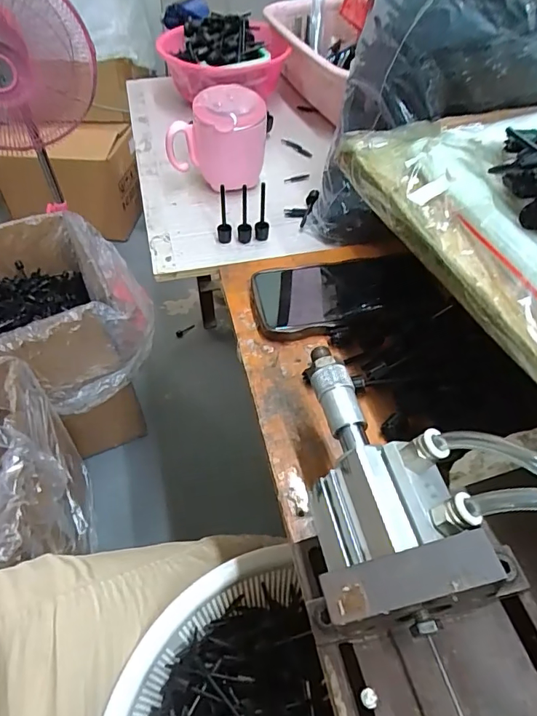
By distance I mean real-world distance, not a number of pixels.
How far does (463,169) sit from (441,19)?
0.149 metres

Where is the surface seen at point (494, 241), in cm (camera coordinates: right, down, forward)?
(12.1, -6.3, 25.5)

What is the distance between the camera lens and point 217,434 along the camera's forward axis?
1186 mm

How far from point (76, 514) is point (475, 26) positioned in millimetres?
797

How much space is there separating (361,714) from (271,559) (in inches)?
9.14

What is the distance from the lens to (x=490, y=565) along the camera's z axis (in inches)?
7.46

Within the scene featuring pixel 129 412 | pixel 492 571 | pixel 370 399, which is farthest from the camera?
pixel 129 412

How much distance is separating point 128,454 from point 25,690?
31.06 inches

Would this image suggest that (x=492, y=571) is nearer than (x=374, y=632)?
Yes

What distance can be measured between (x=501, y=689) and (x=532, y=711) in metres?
0.013

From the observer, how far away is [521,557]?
0.816 feet

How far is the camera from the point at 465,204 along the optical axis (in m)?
0.276

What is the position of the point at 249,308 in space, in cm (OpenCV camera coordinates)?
(-1.8, -4.6, 42.5)

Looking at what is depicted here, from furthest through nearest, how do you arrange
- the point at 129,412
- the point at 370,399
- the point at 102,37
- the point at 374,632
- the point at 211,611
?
1. the point at 102,37
2. the point at 129,412
3. the point at 211,611
4. the point at 370,399
5. the point at 374,632

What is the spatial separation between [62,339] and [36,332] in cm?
4.3

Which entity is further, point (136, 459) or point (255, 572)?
point (136, 459)

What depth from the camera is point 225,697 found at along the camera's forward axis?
411mm

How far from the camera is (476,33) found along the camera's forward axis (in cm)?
34.6

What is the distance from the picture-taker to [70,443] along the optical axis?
78.9 centimetres

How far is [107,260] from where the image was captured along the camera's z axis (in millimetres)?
1047

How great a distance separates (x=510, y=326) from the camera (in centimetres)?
23.2

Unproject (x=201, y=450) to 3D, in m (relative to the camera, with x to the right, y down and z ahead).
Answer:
(-0.169, 0.233, 1.172)

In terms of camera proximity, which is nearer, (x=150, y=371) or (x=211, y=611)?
(x=211, y=611)
